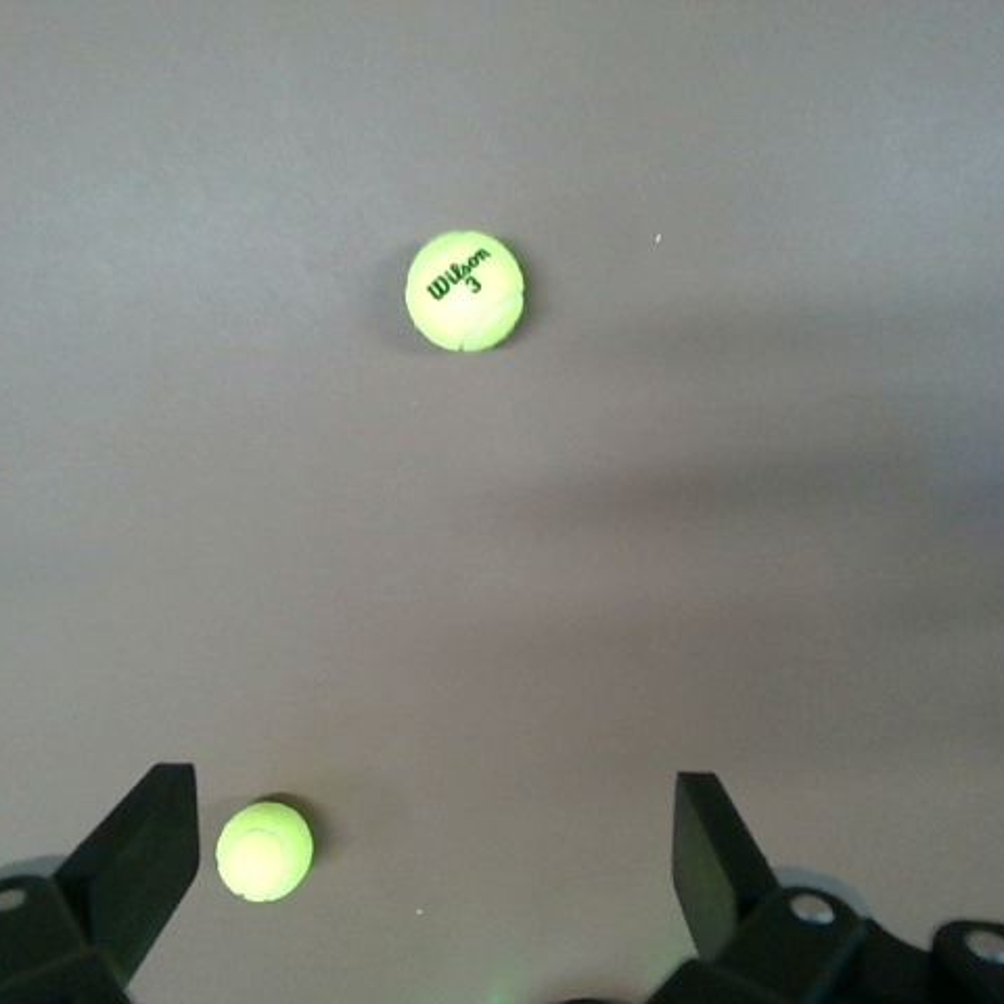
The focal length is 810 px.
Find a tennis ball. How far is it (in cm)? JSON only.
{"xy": [465, 281], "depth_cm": 44.7}
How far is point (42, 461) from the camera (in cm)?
54.1
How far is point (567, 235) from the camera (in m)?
0.498
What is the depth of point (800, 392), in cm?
52.3
